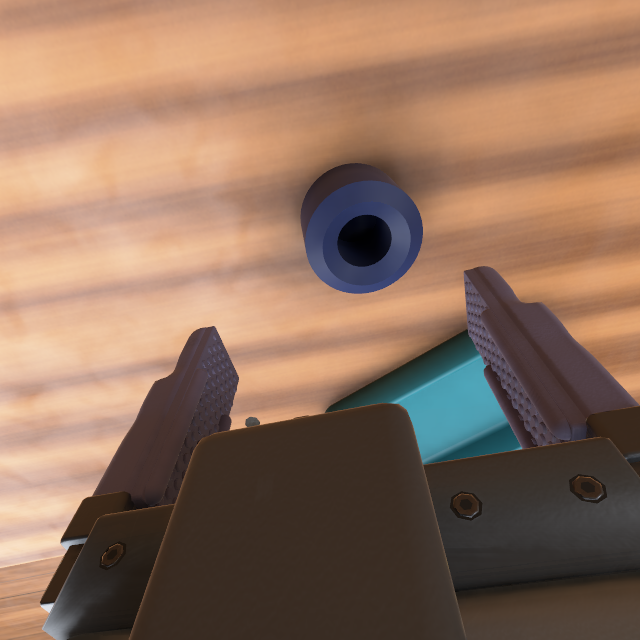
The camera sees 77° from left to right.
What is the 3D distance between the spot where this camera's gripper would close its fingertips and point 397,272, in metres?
0.054

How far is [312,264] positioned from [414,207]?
5.3cm

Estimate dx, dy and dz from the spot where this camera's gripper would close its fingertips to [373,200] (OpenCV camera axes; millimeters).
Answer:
(15, -55, 16)

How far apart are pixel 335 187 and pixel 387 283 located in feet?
0.175

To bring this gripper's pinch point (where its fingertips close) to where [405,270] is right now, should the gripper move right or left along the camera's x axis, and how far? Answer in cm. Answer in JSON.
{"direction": "right", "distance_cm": 3.4}

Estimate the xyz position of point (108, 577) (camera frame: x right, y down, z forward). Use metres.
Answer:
(-0.035, 0.043, 0.068)

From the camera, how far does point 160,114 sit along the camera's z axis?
0.183m

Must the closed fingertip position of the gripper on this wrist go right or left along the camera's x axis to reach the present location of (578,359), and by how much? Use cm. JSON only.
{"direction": "right", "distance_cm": 5.2}

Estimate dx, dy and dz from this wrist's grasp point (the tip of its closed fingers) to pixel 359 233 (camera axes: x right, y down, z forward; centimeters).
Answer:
(1.3, -5.1, 6.3)

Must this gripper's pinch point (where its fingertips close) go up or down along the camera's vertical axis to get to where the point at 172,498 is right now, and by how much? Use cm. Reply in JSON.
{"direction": "down", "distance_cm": 4.4}

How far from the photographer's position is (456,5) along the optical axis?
0.173 meters

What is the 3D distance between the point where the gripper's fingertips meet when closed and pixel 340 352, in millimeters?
112

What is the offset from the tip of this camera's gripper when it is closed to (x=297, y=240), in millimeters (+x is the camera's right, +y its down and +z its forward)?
(-21, -47, 65)

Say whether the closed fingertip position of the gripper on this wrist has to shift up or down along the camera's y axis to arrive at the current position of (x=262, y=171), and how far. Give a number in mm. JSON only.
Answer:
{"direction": "up", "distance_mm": 78}

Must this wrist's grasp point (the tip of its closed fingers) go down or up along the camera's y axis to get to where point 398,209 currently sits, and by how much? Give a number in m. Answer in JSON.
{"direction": "up", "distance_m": 0.052}

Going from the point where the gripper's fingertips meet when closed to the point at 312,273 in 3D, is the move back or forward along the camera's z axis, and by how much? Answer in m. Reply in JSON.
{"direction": "forward", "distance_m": 0.077}

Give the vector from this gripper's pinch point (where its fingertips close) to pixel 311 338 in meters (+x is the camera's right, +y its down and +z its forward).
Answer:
(-0.014, 0.009, 0.102)

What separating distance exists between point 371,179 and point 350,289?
0.173ft

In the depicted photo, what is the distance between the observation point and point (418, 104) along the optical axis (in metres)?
0.192

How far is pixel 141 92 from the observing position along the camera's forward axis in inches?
7.00
